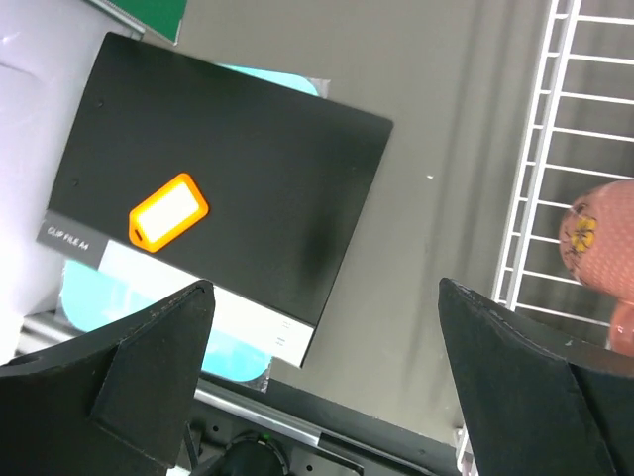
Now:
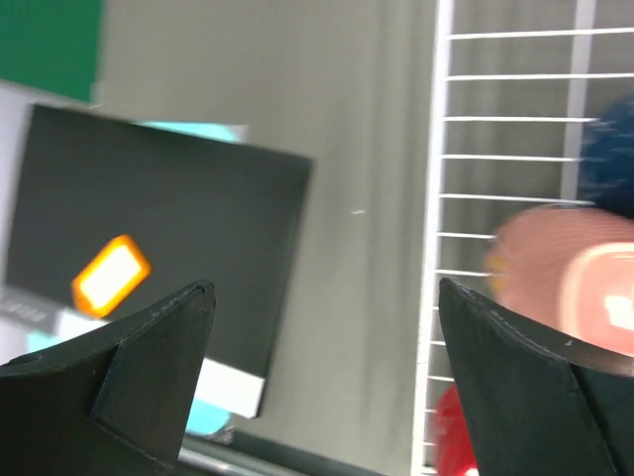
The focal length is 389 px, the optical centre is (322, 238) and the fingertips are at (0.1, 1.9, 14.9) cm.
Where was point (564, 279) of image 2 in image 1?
out of view
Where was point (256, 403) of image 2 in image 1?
[304, 351]
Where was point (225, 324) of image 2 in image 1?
[280, 271]
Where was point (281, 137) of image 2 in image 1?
[362, 95]
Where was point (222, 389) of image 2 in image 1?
[270, 335]
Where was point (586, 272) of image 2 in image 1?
out of view
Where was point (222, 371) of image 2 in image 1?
[271, 317]
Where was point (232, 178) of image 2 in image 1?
[306, 129]
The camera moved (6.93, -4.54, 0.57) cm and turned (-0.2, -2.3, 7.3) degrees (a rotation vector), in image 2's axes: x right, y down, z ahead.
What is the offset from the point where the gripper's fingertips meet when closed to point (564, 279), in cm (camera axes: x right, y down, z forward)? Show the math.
In image 1: out of view, so can't triangulate
Depth by eye ~ 16.2 cm
Right of the camera = (x - centre x) * depth / focal length = (564 - 322) * 16.2 / 389 = 10.1 cm
Down from the camera = (y - centre y) * depth / focal length = (279 - 238) * 16.2 / 389 = 1.7 cm
From the fingertips = (right, down, depth) - fingertips = (10.1, 1.7, 16.2) - (0.1, 1.9, 14.9) = (10.0, -0.2, 1.3) cm
Would closing now pinch that exact spot? no
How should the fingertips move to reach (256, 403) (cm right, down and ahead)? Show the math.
In image 1: (304, 351)
Lens distortion: small
Corrected for the turn = (304, 351) rotated by (0.2, 2.3, -7.3) degrees = (334, 350)
Parallax in x = 334 - 256 = 78 px
Pixels from centre = 334 - 322 = 12 px
Depth = (focal length * move right - pixels from centre * move ahead) / parallax = (389 * 6.93 - 12 * 0.57) / 78 = (2695.77 - 6.84) / 78 = 2688.93 / 78 = 34.5 cm
Right of the camera = (x - centre x) * depth / focal length = (256 - 322) * 34.5 / 389 = -5.9 cm
Down from the camera = (y - centre y) * depth / focal length = (403 - 238) * 34.5 / 389 = 14.6 cm
From the fingertips = (right, down, depth) - fingertips = (-5.9, 14.6, 34.5) - (0.1, 1.9, 14.9) = (-6.0, 12.7, 19.6) cm
Would closing now pinch that exact spot? no
